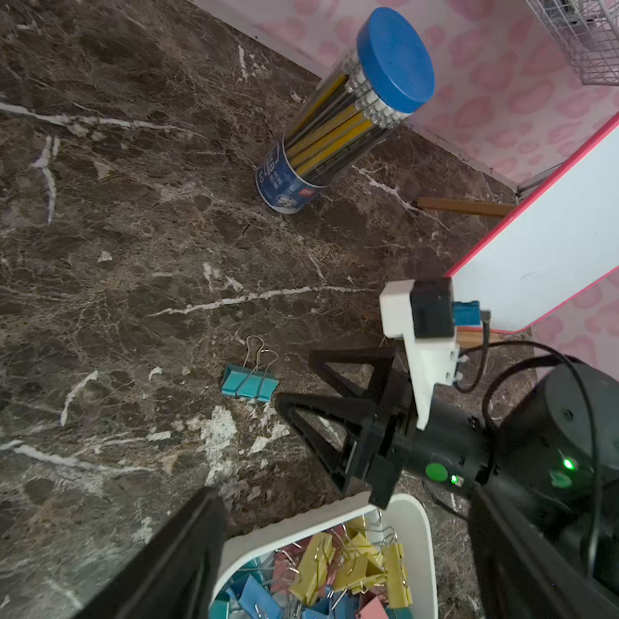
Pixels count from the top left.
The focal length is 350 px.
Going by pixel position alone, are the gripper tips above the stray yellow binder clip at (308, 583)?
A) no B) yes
B)

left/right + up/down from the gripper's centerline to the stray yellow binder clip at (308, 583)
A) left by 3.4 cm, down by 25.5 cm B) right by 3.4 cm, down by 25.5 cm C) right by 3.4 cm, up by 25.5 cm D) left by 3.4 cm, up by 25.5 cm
A)

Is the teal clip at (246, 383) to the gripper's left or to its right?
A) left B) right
A)

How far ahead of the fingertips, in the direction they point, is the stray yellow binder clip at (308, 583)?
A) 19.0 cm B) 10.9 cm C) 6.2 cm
B)

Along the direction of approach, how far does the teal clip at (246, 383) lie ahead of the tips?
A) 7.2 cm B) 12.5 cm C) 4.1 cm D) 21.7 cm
D)

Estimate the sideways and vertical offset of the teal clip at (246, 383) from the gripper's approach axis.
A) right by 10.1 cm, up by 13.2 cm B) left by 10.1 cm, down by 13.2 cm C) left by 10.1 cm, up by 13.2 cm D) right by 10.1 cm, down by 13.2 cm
B)

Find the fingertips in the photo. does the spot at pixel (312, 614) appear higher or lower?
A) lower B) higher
A)

